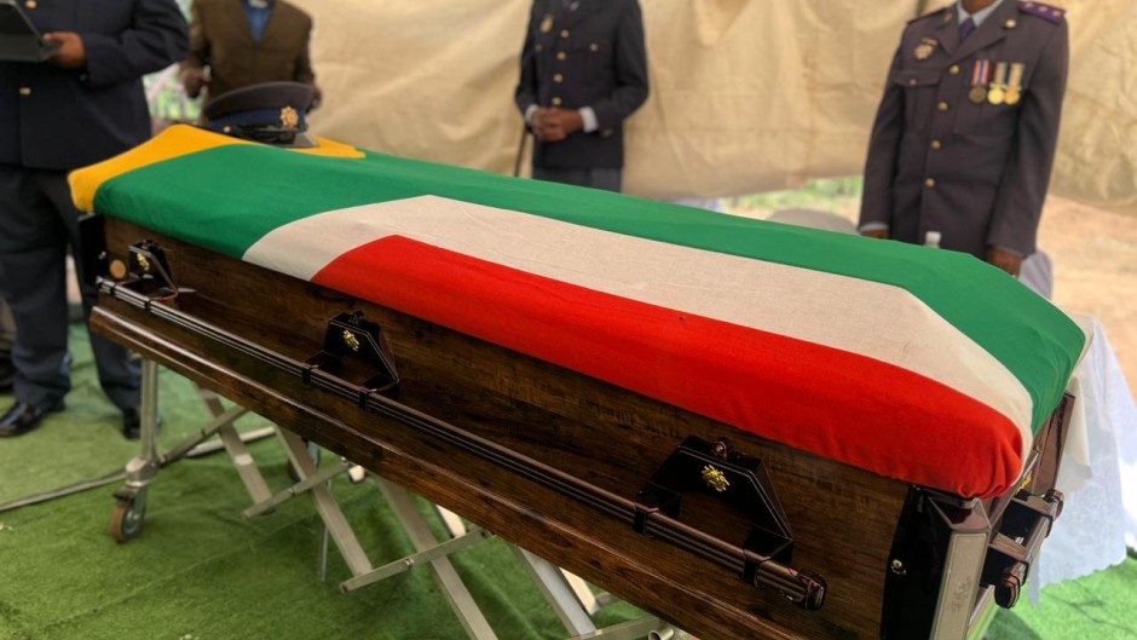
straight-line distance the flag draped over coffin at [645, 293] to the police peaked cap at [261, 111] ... 4.8 feet
